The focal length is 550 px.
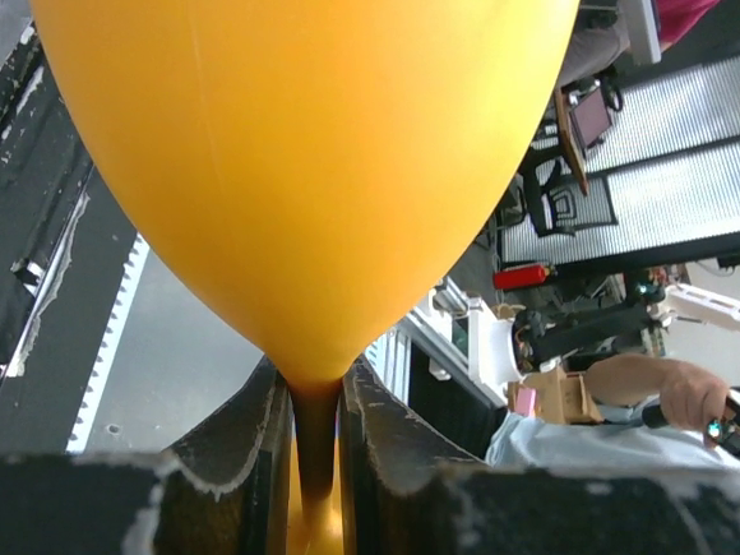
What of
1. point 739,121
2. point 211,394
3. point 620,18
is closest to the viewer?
point 211,394

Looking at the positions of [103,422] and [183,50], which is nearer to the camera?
[183,50]

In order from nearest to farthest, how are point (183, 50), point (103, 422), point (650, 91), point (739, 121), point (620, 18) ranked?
1. point (183, 50)
2. point (103, 422)
3. point (620, 18)
4. point (739, 121)
5. point (650, 91)

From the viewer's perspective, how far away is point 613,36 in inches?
53.15

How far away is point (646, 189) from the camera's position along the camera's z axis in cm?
401.0

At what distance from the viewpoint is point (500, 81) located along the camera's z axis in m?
0.072

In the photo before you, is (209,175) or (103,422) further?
(103,422)

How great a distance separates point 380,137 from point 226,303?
0.122 ft

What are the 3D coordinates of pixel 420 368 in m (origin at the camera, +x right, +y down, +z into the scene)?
(0.080, 0.149, 0.921)

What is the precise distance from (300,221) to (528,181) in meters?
4.258

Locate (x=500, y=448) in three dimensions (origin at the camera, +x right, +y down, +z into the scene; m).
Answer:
(0.241, 0.319, 1.053)

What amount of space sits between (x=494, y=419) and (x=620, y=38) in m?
0.946

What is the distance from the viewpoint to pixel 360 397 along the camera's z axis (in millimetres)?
98

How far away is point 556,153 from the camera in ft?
12.790

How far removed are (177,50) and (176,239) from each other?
27 millimetres

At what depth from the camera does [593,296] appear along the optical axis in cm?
422.4

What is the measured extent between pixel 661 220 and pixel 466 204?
14.185 feet

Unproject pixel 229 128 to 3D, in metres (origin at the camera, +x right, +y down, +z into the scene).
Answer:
(-0.017, -0.018, 0.066)

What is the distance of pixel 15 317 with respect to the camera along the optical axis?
1.052 ft

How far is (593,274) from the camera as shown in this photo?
4.092 meters

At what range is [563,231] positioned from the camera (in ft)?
13.505

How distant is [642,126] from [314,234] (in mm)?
4667

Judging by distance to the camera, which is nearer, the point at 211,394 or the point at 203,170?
the point at 203,170
